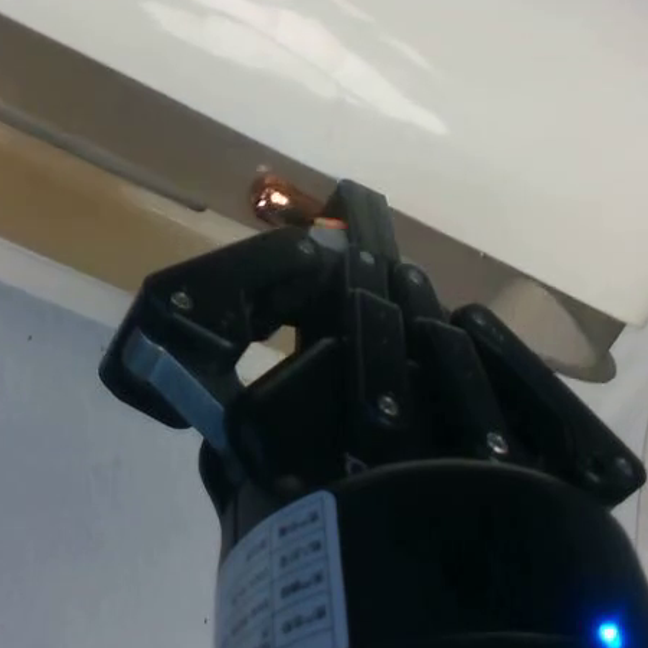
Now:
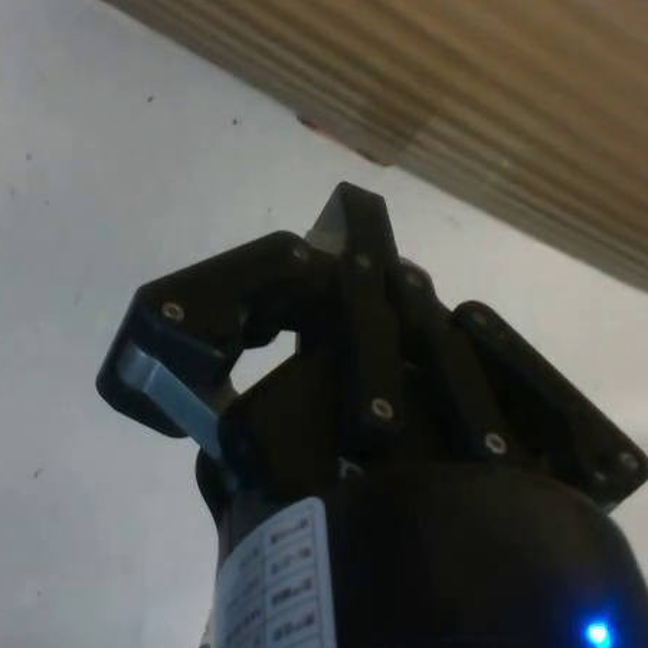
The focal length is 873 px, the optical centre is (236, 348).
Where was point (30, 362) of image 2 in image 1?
out of view
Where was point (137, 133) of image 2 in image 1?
[21, 367]
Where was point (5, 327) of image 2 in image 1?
out of view
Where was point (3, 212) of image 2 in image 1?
out of view
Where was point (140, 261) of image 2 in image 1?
[35, 477]
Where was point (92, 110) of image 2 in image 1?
out of view
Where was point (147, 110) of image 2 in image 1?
[27, 347]
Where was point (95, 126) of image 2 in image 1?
out of view
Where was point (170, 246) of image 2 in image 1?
[61, 461]
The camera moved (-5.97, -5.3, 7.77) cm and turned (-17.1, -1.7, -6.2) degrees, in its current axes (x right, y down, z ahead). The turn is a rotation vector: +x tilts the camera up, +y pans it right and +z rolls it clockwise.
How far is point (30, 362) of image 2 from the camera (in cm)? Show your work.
Same point in image 1: out of view, so can't triangulate
Depth by eye ≈ 56.9 cm
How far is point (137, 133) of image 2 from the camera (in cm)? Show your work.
Same point in image 1: (21, 367)
Lens distortion: small
With the camera's turn undone = (21, 367) rotated by (17.1, 1.7, 6.2) degrees = (53, 78)
Disparity in x = 53 - 137 = -84 px
Pixels from centre = 53 - 236 = -183 px
Depth = (focal length · move right - pixels from centre · move ahead) / disparity = (873 · (-5.97) - (-183) · 7.77) / (-84) = (-5211.81 - (-1421.91)) / (-84) = -3789.9 / (-84) = 45.1 cm
